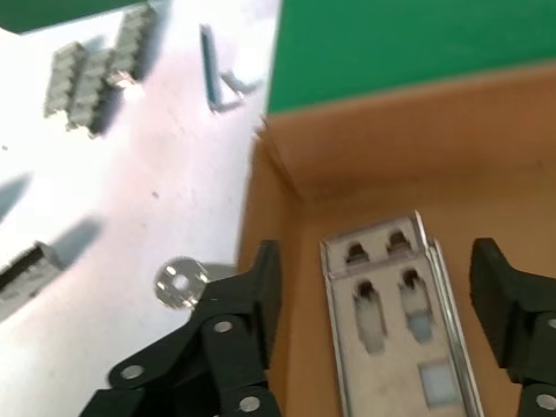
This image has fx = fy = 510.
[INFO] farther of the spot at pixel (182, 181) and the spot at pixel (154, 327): the spot at pixel (182, 181)
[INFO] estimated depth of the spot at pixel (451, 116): 208 mm
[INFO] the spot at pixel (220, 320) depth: 123 mm
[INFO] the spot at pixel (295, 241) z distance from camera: 252 mm
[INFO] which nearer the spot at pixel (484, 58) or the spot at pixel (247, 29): the spot at pixel (484, 58)
